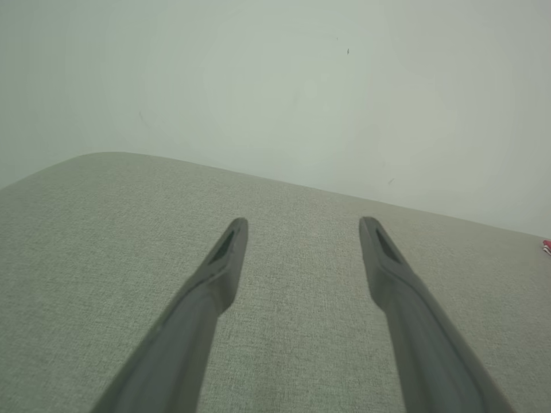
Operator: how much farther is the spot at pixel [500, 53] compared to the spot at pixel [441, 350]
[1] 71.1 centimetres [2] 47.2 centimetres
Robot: [2]
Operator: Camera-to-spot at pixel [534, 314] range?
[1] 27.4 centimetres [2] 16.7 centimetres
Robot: [1]
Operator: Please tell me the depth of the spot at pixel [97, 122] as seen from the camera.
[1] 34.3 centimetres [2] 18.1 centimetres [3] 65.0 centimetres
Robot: [3]
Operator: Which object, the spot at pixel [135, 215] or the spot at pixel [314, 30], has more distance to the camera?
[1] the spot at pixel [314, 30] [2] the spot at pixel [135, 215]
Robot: [1]
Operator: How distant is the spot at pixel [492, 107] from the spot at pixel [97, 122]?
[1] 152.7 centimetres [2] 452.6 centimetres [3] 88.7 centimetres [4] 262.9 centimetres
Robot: [3]
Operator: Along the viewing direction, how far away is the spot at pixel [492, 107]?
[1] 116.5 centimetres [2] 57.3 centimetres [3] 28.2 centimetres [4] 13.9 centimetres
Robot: [2]
